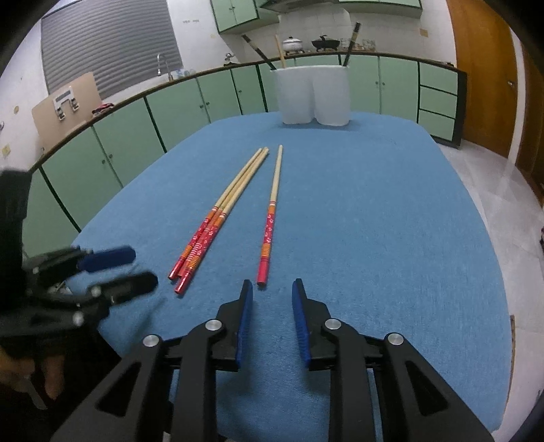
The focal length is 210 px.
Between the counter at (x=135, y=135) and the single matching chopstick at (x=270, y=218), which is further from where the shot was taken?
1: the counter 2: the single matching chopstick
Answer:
1
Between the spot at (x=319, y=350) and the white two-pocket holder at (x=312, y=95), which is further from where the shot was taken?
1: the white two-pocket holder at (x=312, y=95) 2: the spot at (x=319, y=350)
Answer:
1
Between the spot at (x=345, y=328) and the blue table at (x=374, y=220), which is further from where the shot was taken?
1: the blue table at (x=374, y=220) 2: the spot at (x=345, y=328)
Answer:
1
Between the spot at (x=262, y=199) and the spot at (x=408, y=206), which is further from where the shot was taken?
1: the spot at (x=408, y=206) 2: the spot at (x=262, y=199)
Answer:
2
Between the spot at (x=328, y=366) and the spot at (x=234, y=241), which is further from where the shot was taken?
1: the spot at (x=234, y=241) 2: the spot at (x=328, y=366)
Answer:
1
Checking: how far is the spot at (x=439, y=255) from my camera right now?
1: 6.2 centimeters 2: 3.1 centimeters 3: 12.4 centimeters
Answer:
3
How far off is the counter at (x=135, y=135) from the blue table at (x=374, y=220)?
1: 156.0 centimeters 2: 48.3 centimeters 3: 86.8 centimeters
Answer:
1
